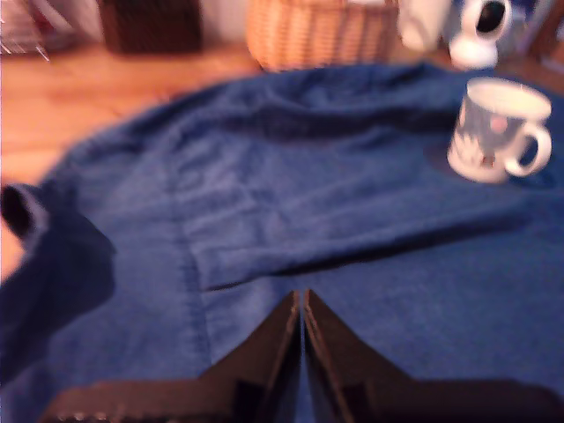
Which is the more faraway one, the surface at (24, 356) or the surface at (192, 65)?
The surface at (192, 65) is the more distant one.
The surface at (450, 333) — depth?
About 27.4cm from the camera.
Quick one: depth of the surface at (511, 105)?
43.5cm, roughly.
need distance the surface at (192, 65) to the surface at (511, 105)
Somewhere around 42.8cm.
